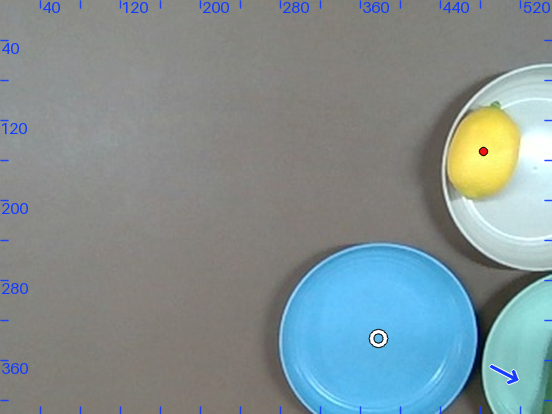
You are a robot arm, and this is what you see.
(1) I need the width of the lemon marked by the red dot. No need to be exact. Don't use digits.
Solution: sixty millimetres
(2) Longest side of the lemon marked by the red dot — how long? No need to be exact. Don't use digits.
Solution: eighty-five millimetres
